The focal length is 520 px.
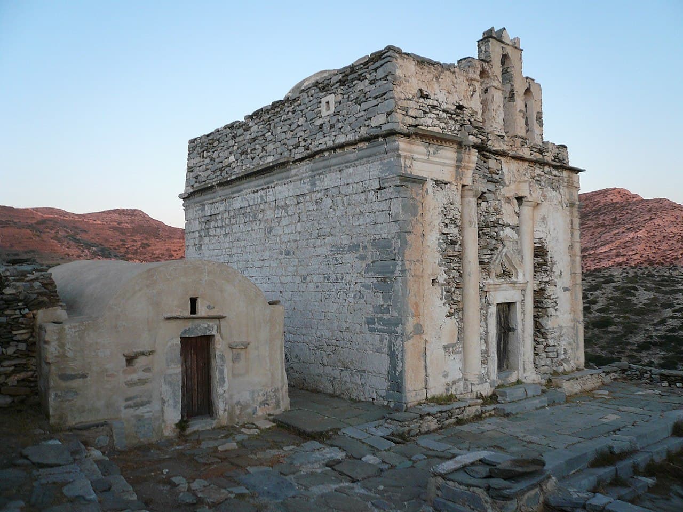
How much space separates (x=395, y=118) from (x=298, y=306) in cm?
432

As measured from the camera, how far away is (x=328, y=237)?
10.3 m

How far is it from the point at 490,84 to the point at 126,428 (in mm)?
9443

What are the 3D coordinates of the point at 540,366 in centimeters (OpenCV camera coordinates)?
(451, 251, 1189)

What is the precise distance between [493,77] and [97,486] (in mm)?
10250

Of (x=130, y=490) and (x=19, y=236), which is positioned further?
(x=19, y=236)

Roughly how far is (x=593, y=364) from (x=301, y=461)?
1161 centimetres

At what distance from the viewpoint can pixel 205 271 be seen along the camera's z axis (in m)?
8.27

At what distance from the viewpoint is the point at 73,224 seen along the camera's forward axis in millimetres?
32875

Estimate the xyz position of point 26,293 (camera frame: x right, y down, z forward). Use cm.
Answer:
(-469, 56, 782)

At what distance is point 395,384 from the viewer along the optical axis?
8859 mm

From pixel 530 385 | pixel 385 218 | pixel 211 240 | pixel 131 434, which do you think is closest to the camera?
pixel 131 434

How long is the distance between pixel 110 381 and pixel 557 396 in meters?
8.54

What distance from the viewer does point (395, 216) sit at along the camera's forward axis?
29.7 ft

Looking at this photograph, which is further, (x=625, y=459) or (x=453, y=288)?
(x=453, y=288)

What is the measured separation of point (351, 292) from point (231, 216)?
4701 millimetres

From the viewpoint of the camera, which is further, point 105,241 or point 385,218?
point 105,241

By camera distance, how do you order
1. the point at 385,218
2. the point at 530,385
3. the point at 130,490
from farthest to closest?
the point at 530,385
the point at 385,218
the point at 130,490

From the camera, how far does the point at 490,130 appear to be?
10.9m

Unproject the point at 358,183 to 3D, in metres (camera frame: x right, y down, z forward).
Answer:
(0.31, -1.33, 9.68)

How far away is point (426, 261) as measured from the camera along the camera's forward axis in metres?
9.30

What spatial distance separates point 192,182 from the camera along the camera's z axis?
47.0ft

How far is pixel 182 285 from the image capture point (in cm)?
805
